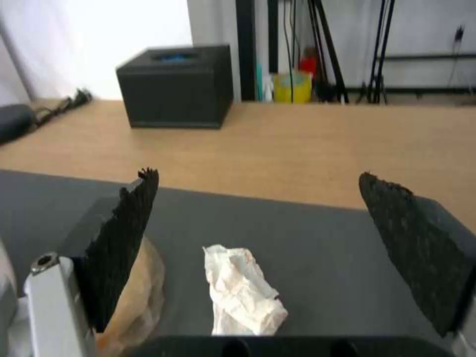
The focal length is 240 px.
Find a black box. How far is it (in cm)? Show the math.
Location: (176, 84)
Edges: (121, 91), (232, 85)
Size in the image = sqrt((232 - 121)^2 + (91 - 85)^2) = 111 px
Physical size: about 22.2 cm
Distance from the camera = focal length * physical size / size in the image = 240 * 22.2 / 111 = 48.0 cm
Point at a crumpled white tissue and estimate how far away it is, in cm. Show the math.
Location: (243, 292)
Edges: (209, 293), (271, 286)
Size in the image = sqrt((271 - 209)^2 + (293 - 286)^2) = 62 px
Physical size: about 5.7 cm
Distance from the camera = focal length * physical size / size in the image = 240 * 5.7 / 62 = 22.1 cm
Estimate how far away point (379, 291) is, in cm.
23.7
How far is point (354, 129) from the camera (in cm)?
43.7
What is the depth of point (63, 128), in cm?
54.1
